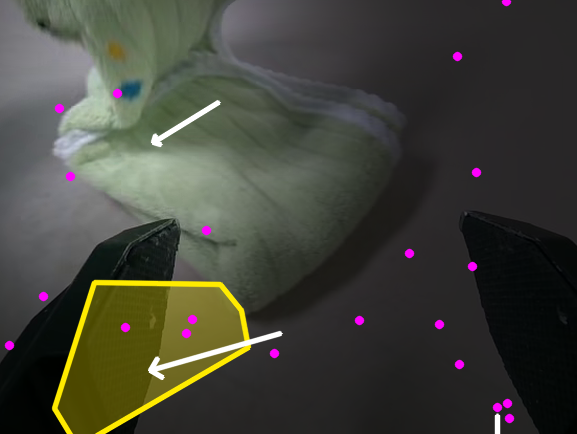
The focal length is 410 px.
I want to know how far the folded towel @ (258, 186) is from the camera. 187 mm.
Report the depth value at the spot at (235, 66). Roughly 236 mm.
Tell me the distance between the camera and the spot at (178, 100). 225 mm from the camera.
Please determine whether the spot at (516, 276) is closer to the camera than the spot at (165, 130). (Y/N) Y
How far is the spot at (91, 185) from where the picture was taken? 213 mm.
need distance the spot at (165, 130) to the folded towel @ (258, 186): Best guess: 66 mm.
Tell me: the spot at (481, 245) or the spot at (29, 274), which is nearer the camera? That would be the spot at (481, 245).
